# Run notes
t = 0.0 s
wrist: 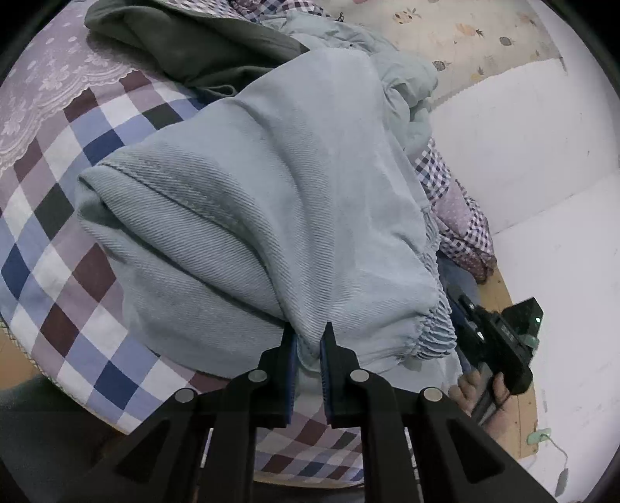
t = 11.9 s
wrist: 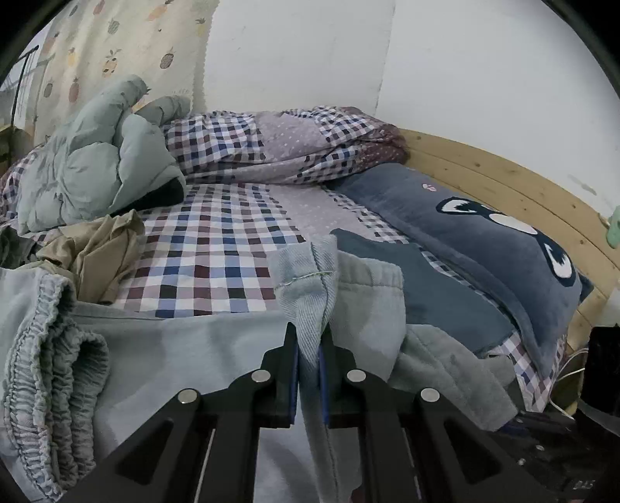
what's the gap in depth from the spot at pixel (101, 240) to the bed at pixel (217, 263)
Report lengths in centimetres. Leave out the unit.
12.3
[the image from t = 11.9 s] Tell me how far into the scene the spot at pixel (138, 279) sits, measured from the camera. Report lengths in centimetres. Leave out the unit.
28.6
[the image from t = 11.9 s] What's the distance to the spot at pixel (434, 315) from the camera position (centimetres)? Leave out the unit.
32.6
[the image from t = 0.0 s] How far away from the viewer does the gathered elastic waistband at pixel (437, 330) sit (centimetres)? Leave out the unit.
17.0
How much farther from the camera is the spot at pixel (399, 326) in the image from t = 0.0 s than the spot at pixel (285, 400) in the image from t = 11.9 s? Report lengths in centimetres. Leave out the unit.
8.2
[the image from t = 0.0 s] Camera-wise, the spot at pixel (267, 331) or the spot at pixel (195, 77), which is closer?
spot at pixel (267, 331)
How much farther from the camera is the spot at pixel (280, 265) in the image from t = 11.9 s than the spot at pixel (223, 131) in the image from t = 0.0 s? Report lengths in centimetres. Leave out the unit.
3.4
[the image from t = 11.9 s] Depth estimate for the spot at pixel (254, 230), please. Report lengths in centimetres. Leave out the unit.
49.2
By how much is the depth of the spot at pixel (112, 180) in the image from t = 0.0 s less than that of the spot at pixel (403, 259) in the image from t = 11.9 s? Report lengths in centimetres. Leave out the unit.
42.2
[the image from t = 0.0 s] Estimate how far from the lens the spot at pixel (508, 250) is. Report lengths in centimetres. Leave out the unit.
120.0
